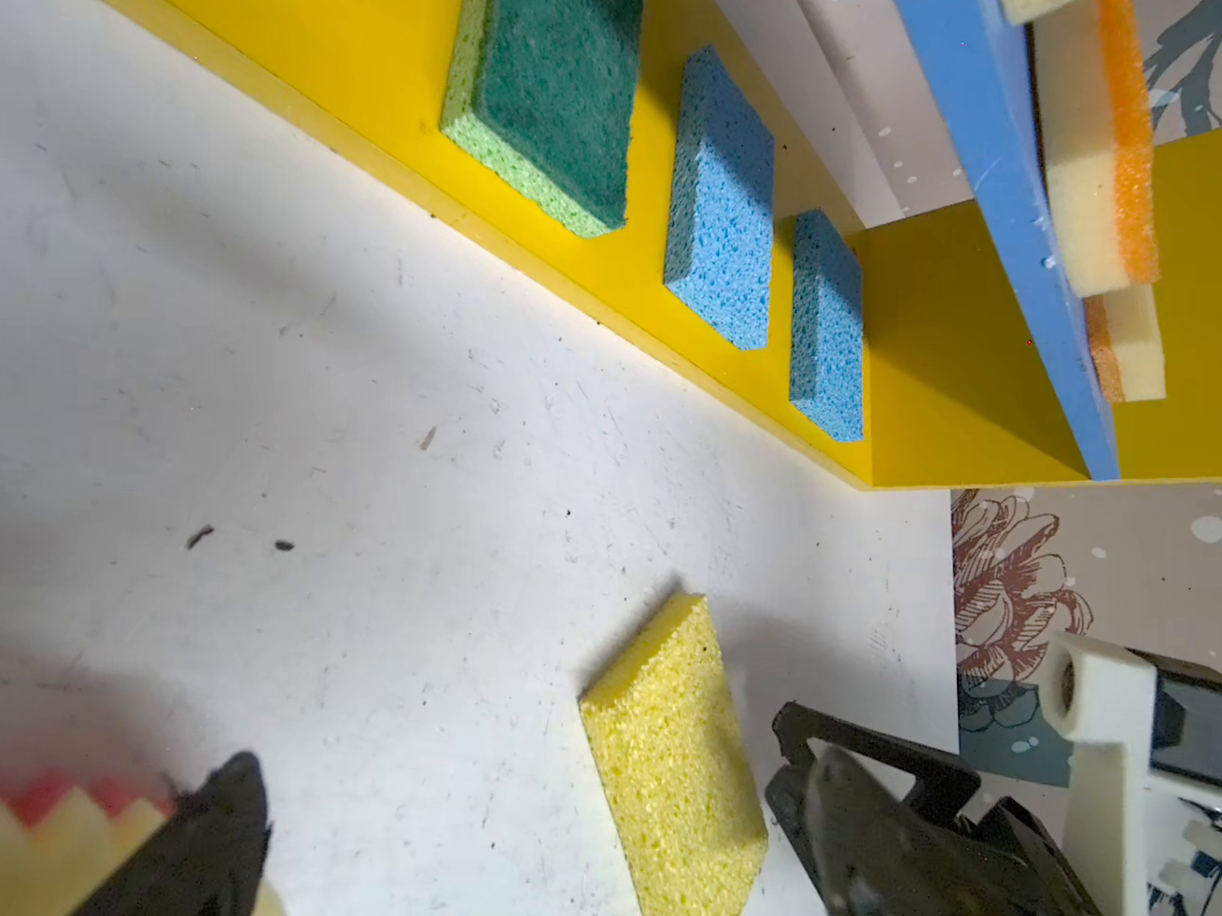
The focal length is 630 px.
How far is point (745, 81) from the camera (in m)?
0.360
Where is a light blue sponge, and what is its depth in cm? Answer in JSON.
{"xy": [722, 194], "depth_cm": 29.5}
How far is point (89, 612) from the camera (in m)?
0.128
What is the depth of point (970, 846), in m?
0.233
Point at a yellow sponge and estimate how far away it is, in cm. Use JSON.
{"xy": [660, 716], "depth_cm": 24.1}
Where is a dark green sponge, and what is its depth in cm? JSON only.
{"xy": [541, 90], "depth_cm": 19.8}
